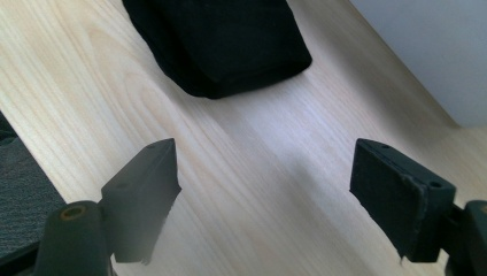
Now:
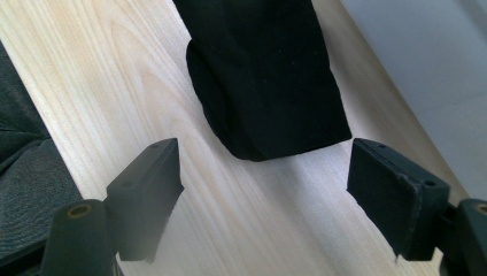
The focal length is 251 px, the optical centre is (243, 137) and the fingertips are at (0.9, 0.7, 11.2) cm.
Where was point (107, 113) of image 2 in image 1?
[56, 76]
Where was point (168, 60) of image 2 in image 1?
[115, 14]
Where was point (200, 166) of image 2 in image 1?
[160, 117]
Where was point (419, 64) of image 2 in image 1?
out of view
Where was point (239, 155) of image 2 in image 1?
[194, 93]
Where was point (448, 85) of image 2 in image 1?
out of view
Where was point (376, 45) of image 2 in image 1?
out of view
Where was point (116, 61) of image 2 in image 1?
[60, 22]
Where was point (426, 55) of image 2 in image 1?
out of view
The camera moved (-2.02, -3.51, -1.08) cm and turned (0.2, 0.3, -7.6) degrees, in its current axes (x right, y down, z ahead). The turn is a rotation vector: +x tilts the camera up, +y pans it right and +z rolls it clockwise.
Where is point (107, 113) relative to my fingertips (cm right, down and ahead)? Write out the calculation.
Match in image 1: (56, 76)
Lens distortion: small
With the camera's turn undone = (56, 76) rotated by (-0.2, -0.3, 7.6) degrees = (64, 52)
Parallax in y = 52 - 113 = -61 px
Pixels from centre = 52 - 137 = -85 px
Depth = (focal length * move down - pixels from centre * move ahead) / parallax = (251 * (-3.51) - (-85) * (-1.08)) / (-61) = (-881.01 - 91.8) / (-61) = -972.81 / (-61) = 15.9 cm
Right of the camera = (x - centre x) * depth / focal length = (107 - 243) * 15.9 / 251 = -8.6 cm
Down from the camera = (y - centre y) * depth / focal length = (113 - 137) * 15.9 / 251 = -1.5 cm
Offset = (right, down, depth) - fingertips = (-8.6, -1.5, 15.9) - (0.9, 0.7, 11.2) = (-9.5, -2.2, 4.7) cm
Is that point where the fingertips would close? no
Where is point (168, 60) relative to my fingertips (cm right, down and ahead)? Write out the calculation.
Match in image 1: (115, 14)
Lens distortion: small
With the camera's turn undone = (115, 14) rotated by (-0.2, -0.3, 7.6) degrees = (131, -1)
Parallax in y = -1 - 60 = -61 px
Pixels from centre = -1 - 137 = -138 px
Depth = (focal length * move down - pixels from centre * move ahead) / parallax = (251 * (-3.51) - (-138) * (-1.08)) / (-61) = (-881.01 - 149.04) / (-61) = -1030.05 / (-61) = 16.9 cm
Right of the camera = (x - centre x) * depth / focal length = (168 - 243) * 16.9 / 251 = -5.0 cm
Down from the camera = (y - centre y) * depth / focal length = (60 - 137) * 16.9 / 251 = -5.2 cm
Offset = (right, down, depth) - fingertips = (-5.0, -5.2, 16.9) - (0.9, 0.7, 11.2) = (-5.9, -5.9, 5.7) cm
Is that point where the fingertips would close? no
